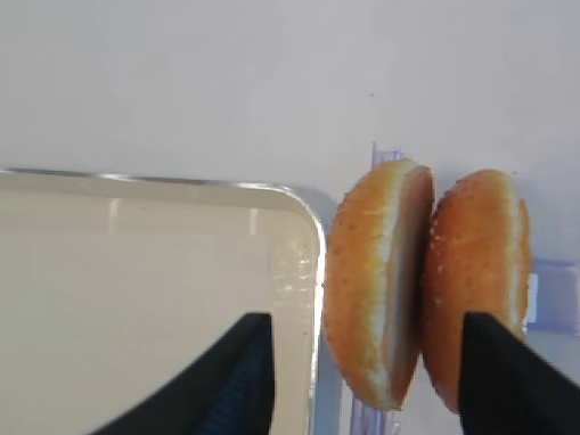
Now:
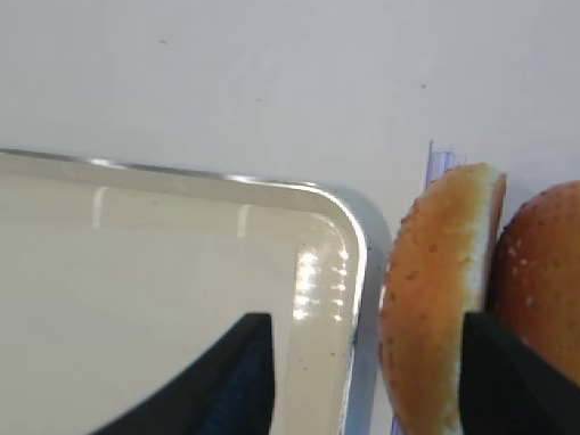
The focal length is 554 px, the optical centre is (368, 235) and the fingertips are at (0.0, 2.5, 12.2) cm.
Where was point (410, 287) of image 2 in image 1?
[337, 260]
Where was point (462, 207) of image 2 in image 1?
[377, 193]
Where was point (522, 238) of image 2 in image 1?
[438, 219]
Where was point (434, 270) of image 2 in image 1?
[354, 244]
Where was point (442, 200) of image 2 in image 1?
[364, 189]
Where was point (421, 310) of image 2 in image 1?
[343, 277]
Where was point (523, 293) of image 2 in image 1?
[437, 262]
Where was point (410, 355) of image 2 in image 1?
[338, 314]
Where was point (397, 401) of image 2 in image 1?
[332, 352]
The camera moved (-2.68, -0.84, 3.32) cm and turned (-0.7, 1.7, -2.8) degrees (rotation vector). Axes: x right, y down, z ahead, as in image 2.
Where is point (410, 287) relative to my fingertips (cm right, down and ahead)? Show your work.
In image 1: (337, 260)
Lens distortion: small
With the camera's turn undone = (337, 260) rotated by (0.7, -1.7, 2.8) degrees = (319, 251)
Disparity in x = 319 - 410 = -91 px
Pixels from centre = 319 - 368 = -49 px
Depth = (focal length * move right - pixels from centre * move ahead) / disparity = (554 * (-2.68) - (-49) * 3.32) / (-91) = (-1484.72 - (-162.68)) / (-91) = -1322.04 / (-91) = 14.5 cm
Right of the camera = (x - centre x) * depth / focal length = (410 - 368) * 14.5 / 554 = 1.1 cm
Down from the camera = (y - centre y) * depth / focal length = (287 - 235) * 14.5 / 554 = 1.4 cm
From the fingertips = (right, down, depth) - fingertips = (1.1, 1.4, 14.5) - (0.0, 2.5, 12.2) = (1.1, -1.1, 2.3) cm
Between the fingers? no
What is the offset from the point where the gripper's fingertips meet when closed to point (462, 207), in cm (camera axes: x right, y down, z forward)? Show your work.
In image 1: (377, 193)
Lens distortion: small
With the camera's turn undone = (377, 193) rotated by (0.7, -1.7, 2.8) degrees = (363, 186)
Disparity in x = 363 - 462 = -99 px
Pixels from centre = 363 - 368 = -5 px
Depth = (focal length * move right - pixels from centre * move ahead) / disparity = (554 * (-2.68) - (-5) * 3.32) / (-99) = (-1484.72 - (-16.6)) / (-99) = -1468.12 / (-99) = 14.8 cm
Right of the camera = (x - centre x) * depth / focal length = (462 - 368) * 14.8 / 554 = 2.5 cm
Down from the camera = (y - centre y) * depth / focal length = (207 - 235) * 14.8 / 554 = -0.7 cm
From the fingertips = (right, down, depth) - fingertips = (2.5, -0.7, 14.8) - (0.0, 2.5, 12.2) = (2.5, -3.2, 2.6) cm
Between the fingers? no
